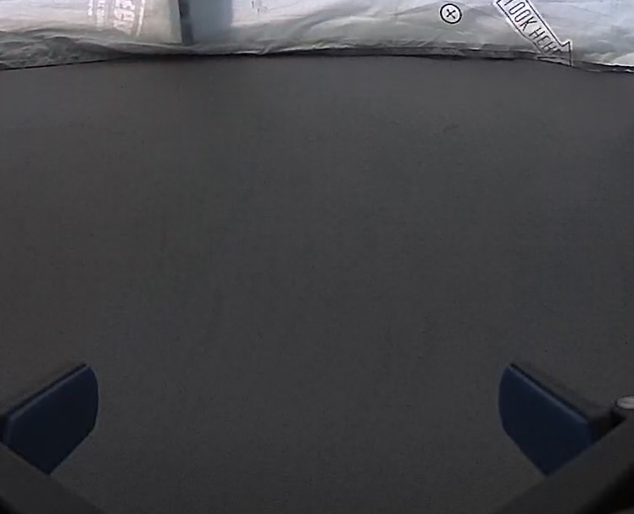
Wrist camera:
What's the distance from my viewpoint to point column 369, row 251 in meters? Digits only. 0.532
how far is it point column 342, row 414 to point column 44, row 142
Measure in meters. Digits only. 0.472
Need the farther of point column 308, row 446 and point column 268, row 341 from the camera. point column 268, row 341
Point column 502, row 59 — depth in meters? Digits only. 0.827
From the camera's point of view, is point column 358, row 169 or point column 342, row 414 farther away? point column 358, row 169
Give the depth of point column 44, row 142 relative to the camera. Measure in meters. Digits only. 0.663
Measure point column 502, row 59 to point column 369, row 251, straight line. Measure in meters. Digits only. 0.454
